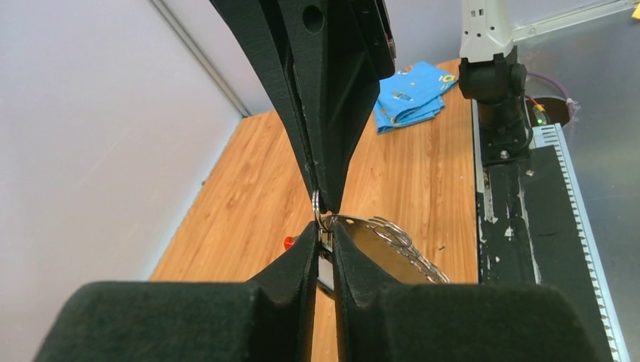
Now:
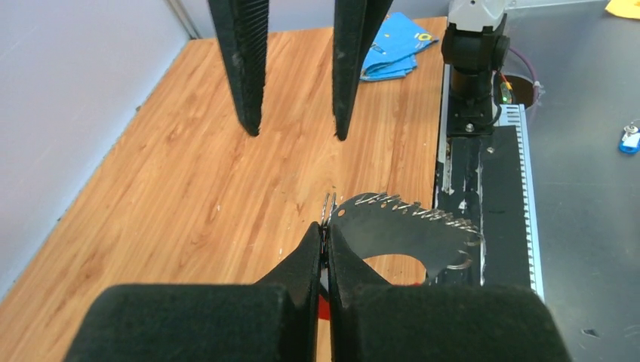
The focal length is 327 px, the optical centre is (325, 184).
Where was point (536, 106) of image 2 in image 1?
[573, 123]
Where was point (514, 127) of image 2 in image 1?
[552, 146]
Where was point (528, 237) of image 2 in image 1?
[587, 257]
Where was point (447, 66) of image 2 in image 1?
[473, 101]
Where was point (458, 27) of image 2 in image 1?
[470, 60]
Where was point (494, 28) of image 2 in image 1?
[505, 54]
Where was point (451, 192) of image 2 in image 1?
[495, 221]
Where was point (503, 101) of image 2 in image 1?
[538, 123]
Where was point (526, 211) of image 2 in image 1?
[580, 230]
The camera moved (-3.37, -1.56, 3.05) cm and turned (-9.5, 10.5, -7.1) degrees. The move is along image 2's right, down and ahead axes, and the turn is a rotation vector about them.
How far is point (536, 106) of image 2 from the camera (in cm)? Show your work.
Same point in image 1: (573, 123)
Lens distortion: small
Corrected for the turn = (573, 123) rotated by (9.5, -10.5, 7.1) degrees = (504, 101)
Parallax in x = 504 - 536 = -32 px
Pixels from centre = 504 - 325 = 179 px
Depth = (focal length × move right - pixels from centre × move ahead) / parallax = (327 × (-3.37) - 179 × 3.05) / (-32) = (-1101.99 - 545.95) / (-32) = -1647.94 / (-32) = 51.5 cm
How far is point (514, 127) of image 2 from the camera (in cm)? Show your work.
Same point in image 1: (552, 146)
Lens distortion: small
Corrected for the turn = (552, 146) rotated by (9.5, -10.5, 7.1) degrees = (483, 119)
Parallax in x = 483 - 514 = -31 px
Pixels from centre = 483 - 325 = 158 px
Depth = (focal length × move right - pixels from centre × move ahead) / parallax = (327 × (-3.37) - 158 × 3.05) / (-31) = (-1101.99 - 481.9) / (-31) = -1583.89 / (-31) = 51.1 cm
